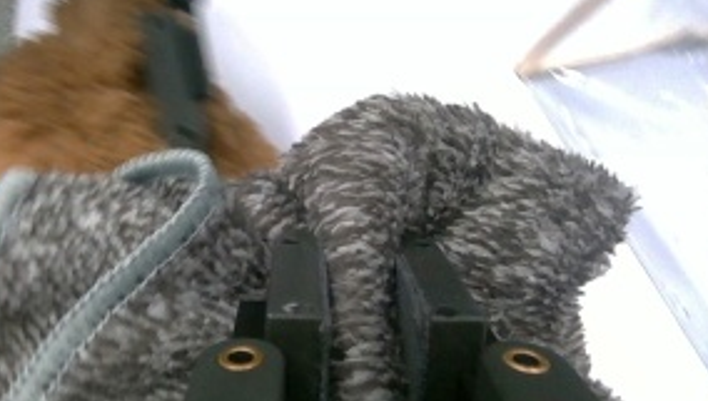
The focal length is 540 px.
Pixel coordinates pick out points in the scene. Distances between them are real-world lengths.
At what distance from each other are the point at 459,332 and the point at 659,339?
0.203 metres

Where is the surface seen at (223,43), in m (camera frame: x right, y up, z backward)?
(-0.079, 0.094, -0.324)

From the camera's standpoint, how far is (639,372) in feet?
0.747

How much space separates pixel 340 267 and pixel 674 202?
0.811 ft

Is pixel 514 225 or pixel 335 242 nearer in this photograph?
pixel 335 242

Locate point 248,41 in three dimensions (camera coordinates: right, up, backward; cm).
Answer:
(-6.4, 9.6, -32.7)

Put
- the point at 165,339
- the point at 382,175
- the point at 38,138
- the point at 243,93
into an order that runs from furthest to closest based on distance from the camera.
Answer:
the point at 243,93 > the point at 38,138 > the point at 382,175 > the point at 165,339

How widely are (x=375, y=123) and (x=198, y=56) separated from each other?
1.81 inches

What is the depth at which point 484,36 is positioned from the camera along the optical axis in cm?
34.7

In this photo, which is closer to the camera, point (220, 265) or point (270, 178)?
point (220, 265)

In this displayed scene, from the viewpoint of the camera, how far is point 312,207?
0.351ft

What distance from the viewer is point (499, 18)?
1.175ft

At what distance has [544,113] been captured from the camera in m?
0.311

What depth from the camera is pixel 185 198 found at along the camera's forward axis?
0.335 feet

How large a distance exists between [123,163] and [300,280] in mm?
73

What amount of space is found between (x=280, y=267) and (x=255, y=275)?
0.018 m

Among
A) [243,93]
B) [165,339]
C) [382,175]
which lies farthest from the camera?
[243,93]

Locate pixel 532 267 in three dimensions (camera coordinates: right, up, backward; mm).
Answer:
(34, -13, -108)

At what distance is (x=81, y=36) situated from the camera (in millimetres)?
141

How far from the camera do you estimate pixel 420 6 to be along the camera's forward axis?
36.0 cm

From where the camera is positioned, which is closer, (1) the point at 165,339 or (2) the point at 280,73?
(1) the point at 165,339

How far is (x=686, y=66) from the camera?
345 millimetres

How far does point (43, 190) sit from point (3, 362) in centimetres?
3.9
